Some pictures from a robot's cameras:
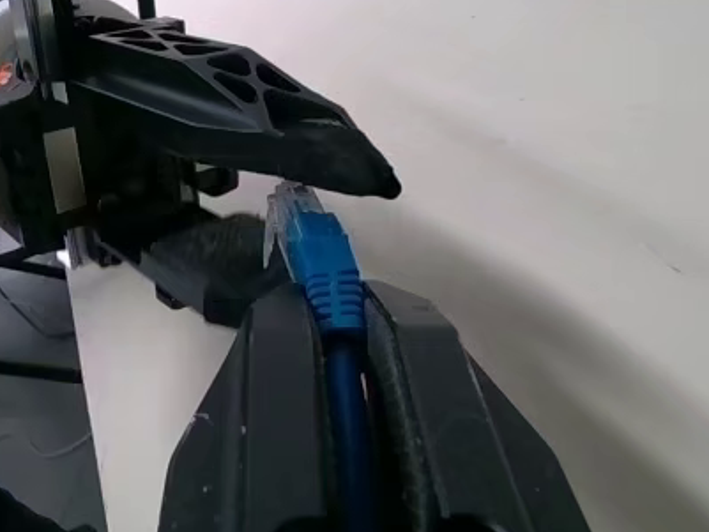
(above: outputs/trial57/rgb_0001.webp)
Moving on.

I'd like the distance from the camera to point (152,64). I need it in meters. 0.129
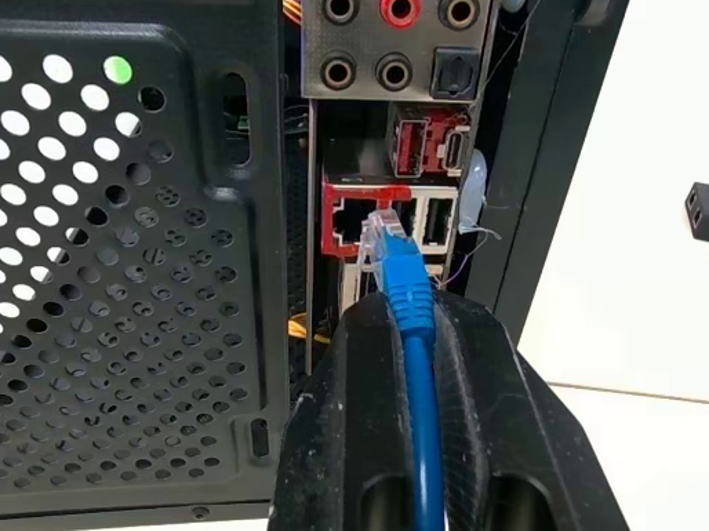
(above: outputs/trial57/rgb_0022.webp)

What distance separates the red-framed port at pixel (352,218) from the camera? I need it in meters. 0.133
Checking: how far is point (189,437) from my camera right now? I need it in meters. 0.168
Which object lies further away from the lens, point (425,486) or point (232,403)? point (232,403)
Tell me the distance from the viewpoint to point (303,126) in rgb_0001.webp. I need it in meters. 0.113
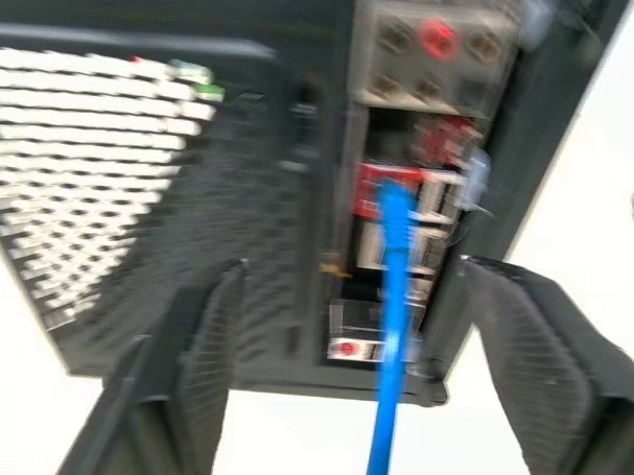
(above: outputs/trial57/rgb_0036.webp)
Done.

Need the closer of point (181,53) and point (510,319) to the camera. point (510,319)
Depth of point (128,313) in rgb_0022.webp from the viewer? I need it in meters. 0.139
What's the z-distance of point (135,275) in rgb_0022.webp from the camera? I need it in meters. 0.132
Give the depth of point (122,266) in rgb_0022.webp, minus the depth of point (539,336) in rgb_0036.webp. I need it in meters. 0.060
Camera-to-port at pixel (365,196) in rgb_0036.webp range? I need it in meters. 0.138
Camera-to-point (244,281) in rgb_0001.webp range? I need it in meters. 0.134
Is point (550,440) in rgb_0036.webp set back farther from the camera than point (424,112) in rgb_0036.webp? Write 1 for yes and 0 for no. 0
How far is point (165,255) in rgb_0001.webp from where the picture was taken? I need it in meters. 0.152
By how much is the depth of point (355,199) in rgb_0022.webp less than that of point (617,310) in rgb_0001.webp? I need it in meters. 0.034
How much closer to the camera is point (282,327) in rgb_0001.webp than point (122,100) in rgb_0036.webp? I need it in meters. 0.039
